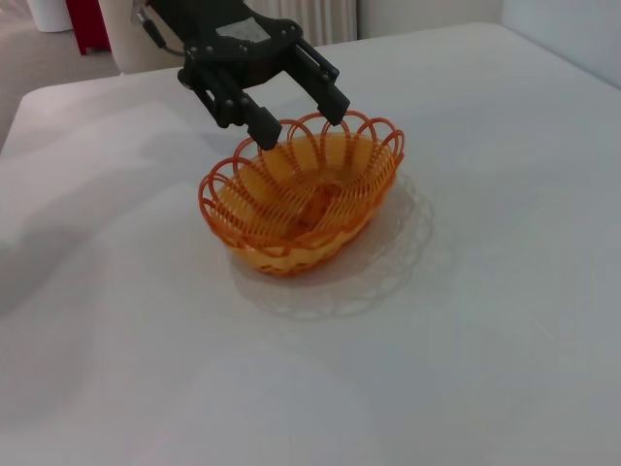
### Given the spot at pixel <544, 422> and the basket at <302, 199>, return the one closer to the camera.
The spot at pixel <544, 422>.

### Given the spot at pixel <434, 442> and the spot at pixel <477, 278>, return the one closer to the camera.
The spot at pixel <434, 442>.

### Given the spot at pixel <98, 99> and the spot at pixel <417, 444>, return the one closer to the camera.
The spot at pixel <417, 444>.

